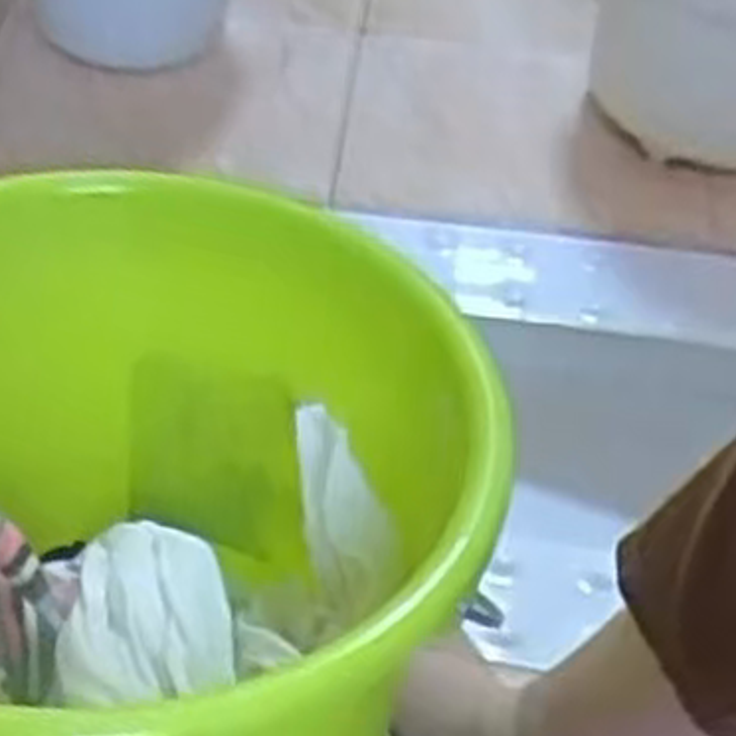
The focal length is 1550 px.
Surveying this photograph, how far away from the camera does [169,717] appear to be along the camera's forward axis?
19.26 inches

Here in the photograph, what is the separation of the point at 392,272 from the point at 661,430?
52.8cm

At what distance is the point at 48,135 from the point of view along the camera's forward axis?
1.354 m

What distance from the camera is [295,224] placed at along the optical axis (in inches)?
27.33

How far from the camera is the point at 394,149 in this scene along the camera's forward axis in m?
1.227

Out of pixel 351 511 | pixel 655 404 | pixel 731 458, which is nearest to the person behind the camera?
pixel 731 458

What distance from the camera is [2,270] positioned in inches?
27.84

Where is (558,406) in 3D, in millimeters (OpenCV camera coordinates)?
(141, 29, 1170)

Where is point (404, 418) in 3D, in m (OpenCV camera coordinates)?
(0.017, 0.024, 0.753)

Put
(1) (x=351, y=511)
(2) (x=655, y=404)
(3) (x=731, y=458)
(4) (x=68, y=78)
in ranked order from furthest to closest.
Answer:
(4) (x=68, y=78) > (2) (x=655, y=404) > (1) (x=351, y=511) > (3) (x=731, y=458)

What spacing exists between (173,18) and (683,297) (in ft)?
1.669

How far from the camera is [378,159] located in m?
1.224

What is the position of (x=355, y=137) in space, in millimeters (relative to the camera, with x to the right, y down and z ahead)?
(-11, -180, 1219)

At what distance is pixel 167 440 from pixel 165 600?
0.454 feet

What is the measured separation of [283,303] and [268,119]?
660mm

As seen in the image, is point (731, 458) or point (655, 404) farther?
point (655, 404)

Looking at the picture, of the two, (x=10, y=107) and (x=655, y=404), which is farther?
(x=10, y=107)

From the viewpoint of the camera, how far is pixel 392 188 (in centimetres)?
124.6

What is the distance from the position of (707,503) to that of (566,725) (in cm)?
15.5

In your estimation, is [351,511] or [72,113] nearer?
[351,511]

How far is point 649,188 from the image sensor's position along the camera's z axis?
4.184 ft

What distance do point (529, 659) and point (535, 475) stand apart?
0.270 m

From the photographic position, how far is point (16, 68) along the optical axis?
1.314 m
